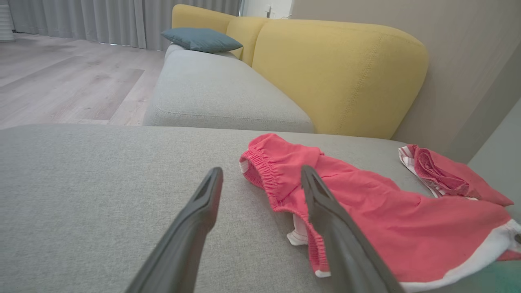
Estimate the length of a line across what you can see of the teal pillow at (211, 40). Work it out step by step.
True span: about 65.7 cm
Edge pixels: (160, 33), (242, 45)
Span in pixels = sqrt((242 - 160)^2 + (45 - 33)^2) = 83 px
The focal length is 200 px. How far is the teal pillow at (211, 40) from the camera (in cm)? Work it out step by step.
Distance = focal length * true span / span in pixels = 200 * 65.7 / 83 = 158.3 cm
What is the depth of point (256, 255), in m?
0.197
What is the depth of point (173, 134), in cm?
37.3
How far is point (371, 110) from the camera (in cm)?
67.0
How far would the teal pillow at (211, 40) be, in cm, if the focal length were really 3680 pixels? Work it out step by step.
Distance = focal length * true span / span in pixels = 3680 * 65.7 / 83 = 2913.0 cm
